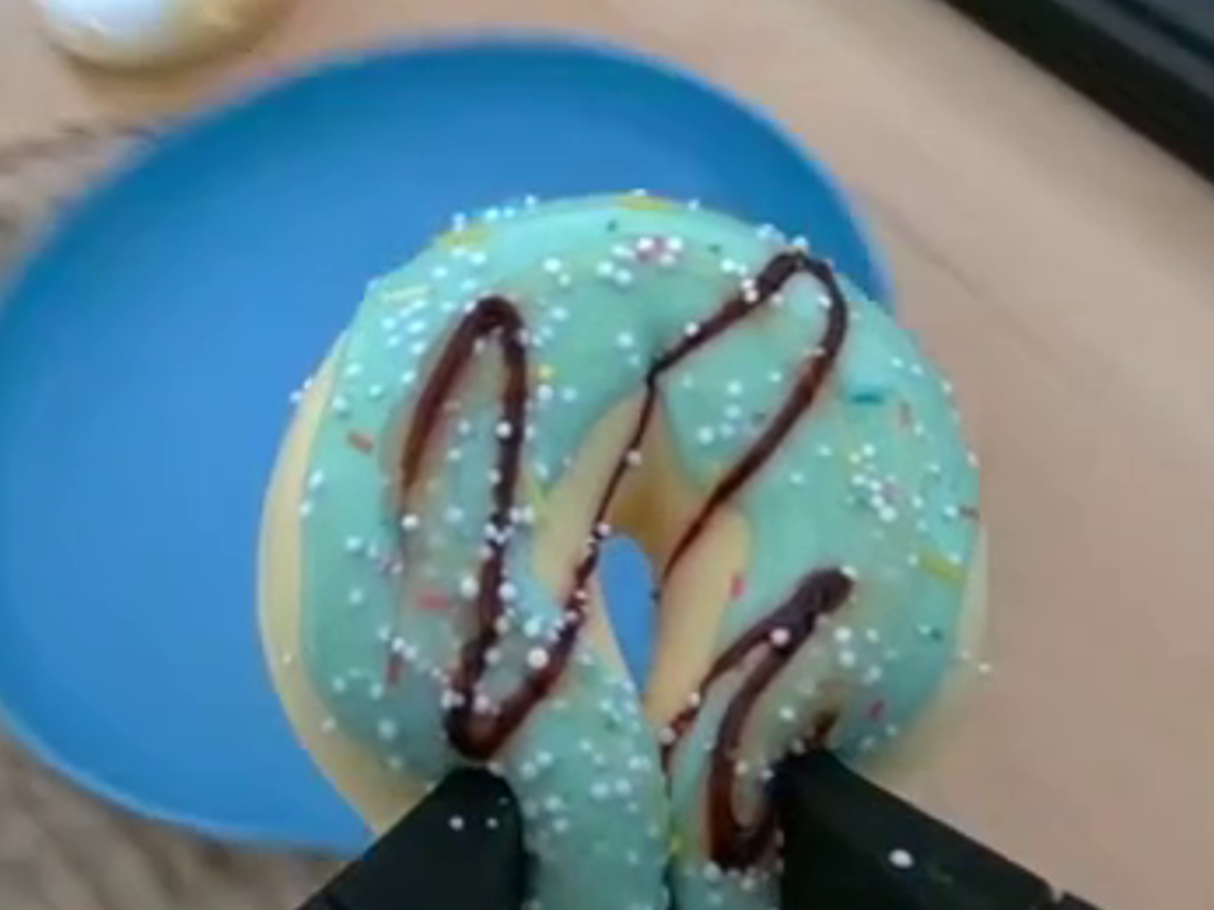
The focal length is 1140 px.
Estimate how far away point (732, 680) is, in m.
0.095
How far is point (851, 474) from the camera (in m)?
0.097
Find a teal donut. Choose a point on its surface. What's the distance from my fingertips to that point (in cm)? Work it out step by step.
Where the fingertips would meet: pixel (648, 795), depth ≈ 10.9 cm
Teal donut: pixel (620, 344), depth ≈ 9.6 cm
Forward = object depth - fingertip depth = 9.6 - 10.9 = -1.3 cm
Right of the fingertips ≈ -0.4 cm
Down from the fingertips ≈ -4.0 cm
Distance = √(forward² + right² + down²) = √((-1.3)² + (-0.4)² + (-4.0)²) = 4.2 cm
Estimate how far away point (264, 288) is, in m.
0.266
